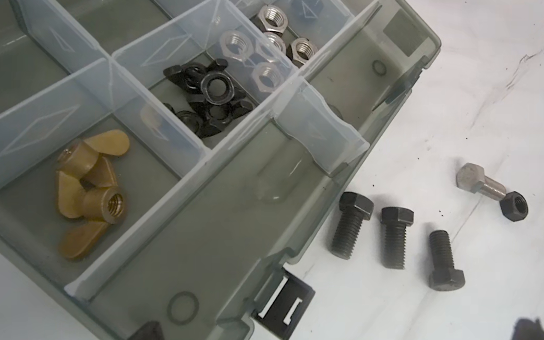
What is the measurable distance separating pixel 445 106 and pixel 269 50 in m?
0.216

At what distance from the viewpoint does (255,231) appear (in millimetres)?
234

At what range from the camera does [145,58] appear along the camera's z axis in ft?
0.667

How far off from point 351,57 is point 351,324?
8.12 inches

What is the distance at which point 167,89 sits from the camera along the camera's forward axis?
241 mm

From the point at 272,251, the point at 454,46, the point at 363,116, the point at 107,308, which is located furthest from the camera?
the point at 454,46

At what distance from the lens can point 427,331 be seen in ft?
0.822

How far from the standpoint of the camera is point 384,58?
0.320m

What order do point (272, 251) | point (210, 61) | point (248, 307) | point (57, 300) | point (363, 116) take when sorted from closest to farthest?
point (57, 300) → point (248, 307) → point (272, 251) → point (210, 61) → point (363, 116)

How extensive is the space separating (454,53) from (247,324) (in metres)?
0.349

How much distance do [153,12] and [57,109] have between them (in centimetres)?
10.8

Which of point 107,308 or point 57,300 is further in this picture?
point 107,308

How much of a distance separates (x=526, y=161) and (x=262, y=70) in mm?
316

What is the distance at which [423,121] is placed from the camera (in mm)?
315

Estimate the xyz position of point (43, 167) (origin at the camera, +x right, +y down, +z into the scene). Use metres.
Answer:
(-0.114, -0.003, 0.208)

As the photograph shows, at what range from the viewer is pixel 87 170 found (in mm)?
202

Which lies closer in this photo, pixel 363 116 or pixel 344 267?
pixel 344 267

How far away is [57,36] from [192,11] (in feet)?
0.218

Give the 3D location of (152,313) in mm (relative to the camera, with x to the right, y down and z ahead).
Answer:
(-59, 68, 204)

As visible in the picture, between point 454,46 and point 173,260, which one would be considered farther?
point 454,46

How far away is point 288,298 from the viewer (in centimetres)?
18.6

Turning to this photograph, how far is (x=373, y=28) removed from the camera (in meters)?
0.317

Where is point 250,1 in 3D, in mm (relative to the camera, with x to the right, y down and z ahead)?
(-14, -113, 250)
